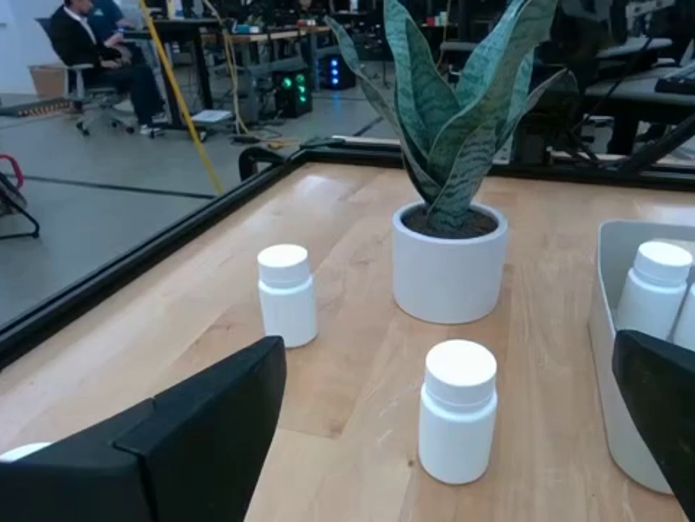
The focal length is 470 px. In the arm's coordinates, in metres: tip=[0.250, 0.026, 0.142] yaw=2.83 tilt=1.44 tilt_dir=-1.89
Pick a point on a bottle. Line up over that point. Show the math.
Bottle: at (459, 389)
Spot straight below the gripper: below the image
Offset right in the image ≈ 0.019 m
Offset up in the image ≈ 0.085 m
Image right, in the arm's axes = (cos(yaw), sin(yaw)) = (cos(2.83), sin(2.83)) = (-0.952, 0.307)
Image up, in the arm's axes = (-sin(yaw), cos(yaw)) = (-0.307, -0.952)
Move = offset right × image right + offset up × image up = 0.019 × (-0.952, 0.307) + 0.085 × (-0.307, -0.952) = (-0.044, -0.075) m
Goal = tip + move = (0.250, 0.026) + (-0.044, -0.075) = (0.206, -0.049) m
Distance to move = √((-0.044)² + (-0.075)²) = 0.087 m
Lined up before the move (within 0.02 m)? 0.087 ≥ 0.02, so no
